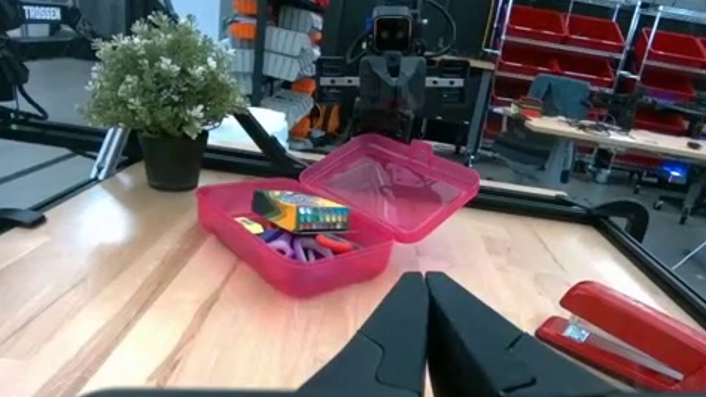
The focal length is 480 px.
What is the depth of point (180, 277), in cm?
44.5
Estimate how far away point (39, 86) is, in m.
0.78
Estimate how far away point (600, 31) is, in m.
3.90
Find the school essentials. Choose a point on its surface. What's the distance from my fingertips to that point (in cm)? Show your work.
Where the fingertips would meet: pixel (420, 288), depth ≈ 10.9 cm
School essentials: pixel (298, 228), depth ≈ 49.7 cm
Ahead = object depth - fingertip depth = 49.7 - 10.9 = 38.8 cm
Right of the fingertips ≈ -8.7 cm
Down from the fingertips ≈ 0.4 cm
Straight-line distance = √(ahead² + right² + down²) = √(38.8² + (-8.7)² + 0.4²) = 39.8 cm
